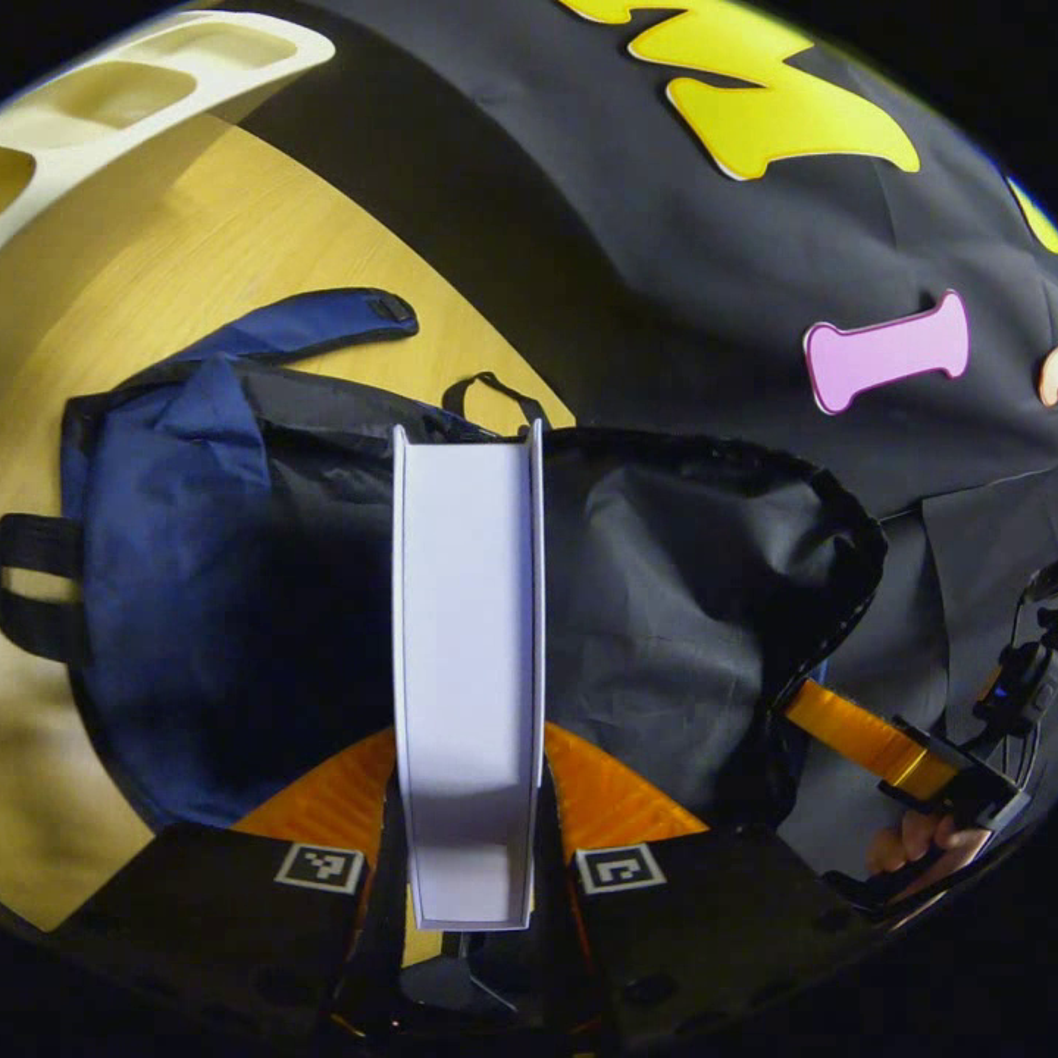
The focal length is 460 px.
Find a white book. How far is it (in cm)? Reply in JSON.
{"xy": [469, 661], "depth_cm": 11.1}
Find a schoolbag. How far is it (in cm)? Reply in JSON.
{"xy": [219, 617], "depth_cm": 16.6}
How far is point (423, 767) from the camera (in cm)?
10.5
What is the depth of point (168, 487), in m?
0.155
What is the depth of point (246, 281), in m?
0.232
